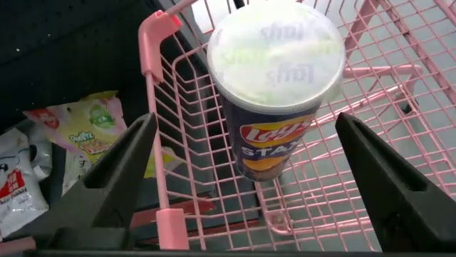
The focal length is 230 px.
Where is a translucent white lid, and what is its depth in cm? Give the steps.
Pixel: (276, 49)
Endpoints: (207, 57), (344, 57)
Size in the image = 344 - 207 = 137 px
Real size ≈ 6.6 cm
Distance from the camera = focal length * real size / size in the image = 230 * 6.6 / 137 = 11.1 cm
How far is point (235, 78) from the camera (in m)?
0.112
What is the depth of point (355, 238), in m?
0.771
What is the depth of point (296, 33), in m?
0.118
